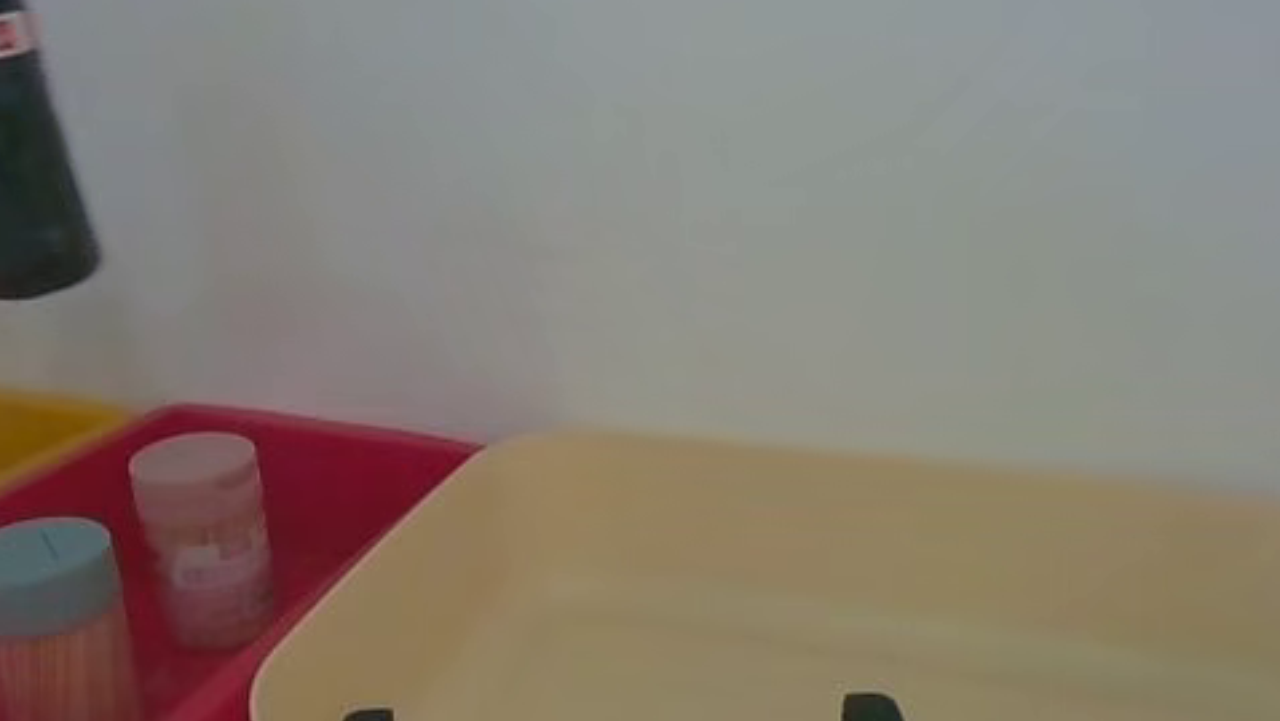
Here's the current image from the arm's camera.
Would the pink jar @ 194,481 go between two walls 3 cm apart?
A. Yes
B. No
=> B. No
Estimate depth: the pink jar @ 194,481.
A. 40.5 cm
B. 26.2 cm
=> A. 40.5 cm
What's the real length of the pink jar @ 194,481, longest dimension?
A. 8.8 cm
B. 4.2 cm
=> A. 8.8 cm
